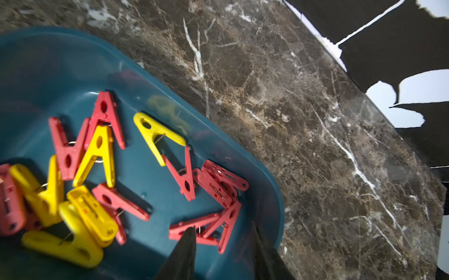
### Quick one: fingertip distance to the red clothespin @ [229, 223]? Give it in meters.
0.093 m.

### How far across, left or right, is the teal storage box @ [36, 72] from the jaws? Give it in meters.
0.142 m to the left.

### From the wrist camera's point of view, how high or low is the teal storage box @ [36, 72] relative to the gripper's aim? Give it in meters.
0.080 m up.

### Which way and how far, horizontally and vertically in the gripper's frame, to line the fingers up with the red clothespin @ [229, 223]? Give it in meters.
0.007 m to the right, then 0.069 m down.

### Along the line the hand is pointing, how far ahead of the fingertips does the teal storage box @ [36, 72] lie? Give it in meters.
0.065 m.

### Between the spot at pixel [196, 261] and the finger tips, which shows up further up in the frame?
The finger tips.

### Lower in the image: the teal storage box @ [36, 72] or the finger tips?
The finger tips.

